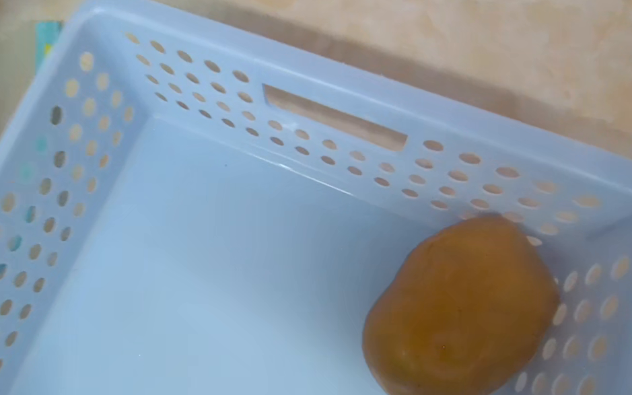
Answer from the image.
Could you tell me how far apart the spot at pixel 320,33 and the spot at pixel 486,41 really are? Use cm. 9.8 cm
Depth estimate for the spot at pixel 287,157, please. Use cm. 25.1 cm
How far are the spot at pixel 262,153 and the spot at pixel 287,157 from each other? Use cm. 1.7 cm
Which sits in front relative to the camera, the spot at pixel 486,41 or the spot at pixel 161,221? the spot at pixel 161,221
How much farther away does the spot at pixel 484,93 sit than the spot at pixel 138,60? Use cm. 5.2 cm
